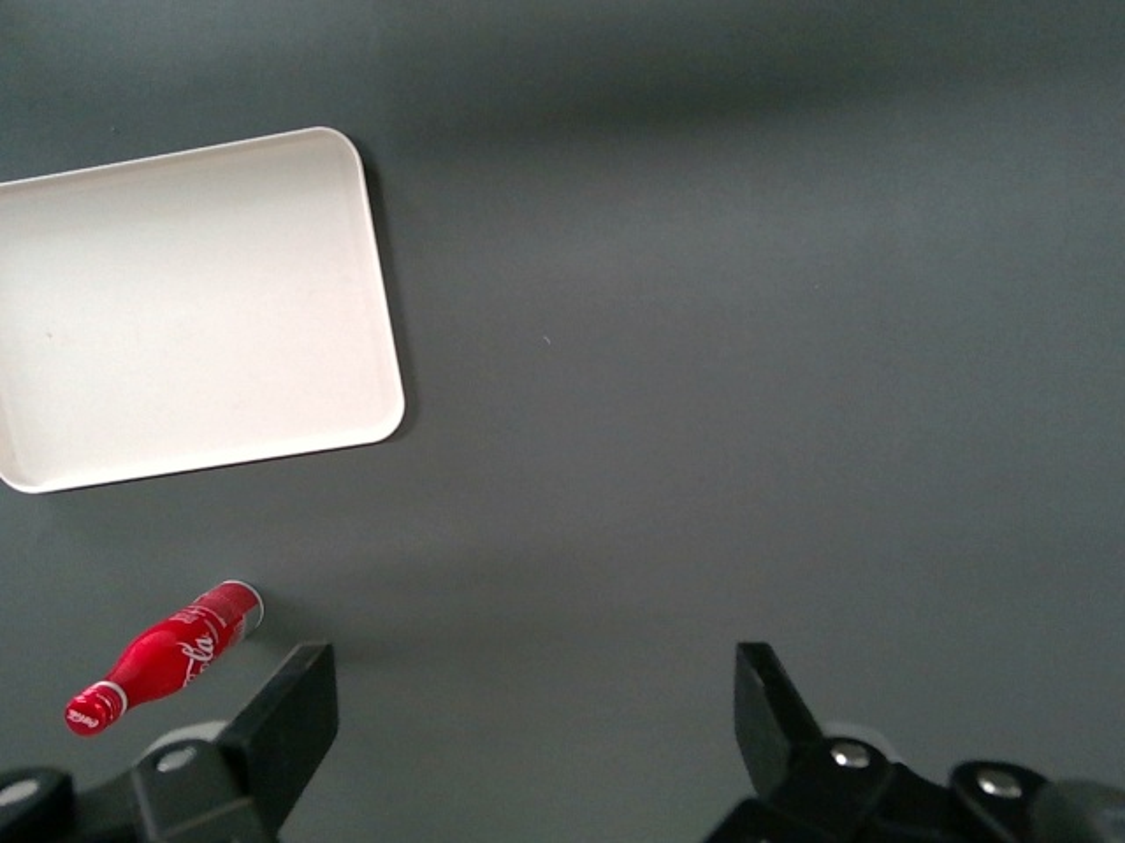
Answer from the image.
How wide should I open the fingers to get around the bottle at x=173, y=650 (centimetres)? ~5.2 centimetres
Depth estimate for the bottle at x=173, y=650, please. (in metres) ~0.511 metres
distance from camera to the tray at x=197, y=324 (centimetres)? ~59.2 centimetres
